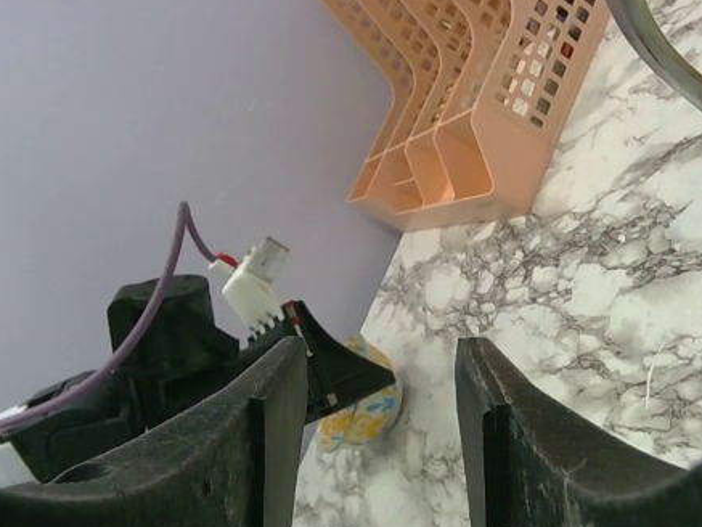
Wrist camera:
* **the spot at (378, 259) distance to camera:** 35.1 in.
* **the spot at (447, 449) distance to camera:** 20.2 in.
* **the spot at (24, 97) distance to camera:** 30.6 in.
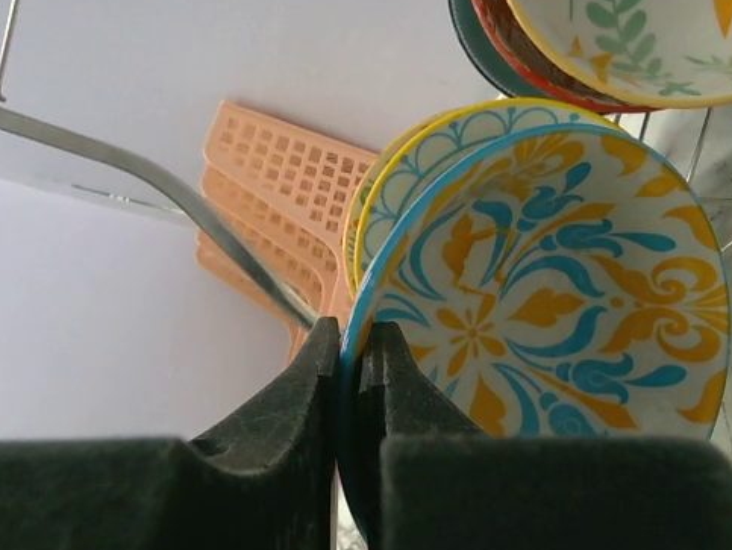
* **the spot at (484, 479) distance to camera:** 1.3 in.
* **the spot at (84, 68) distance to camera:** 27.5 in.
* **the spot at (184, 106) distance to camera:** 29.0 in.
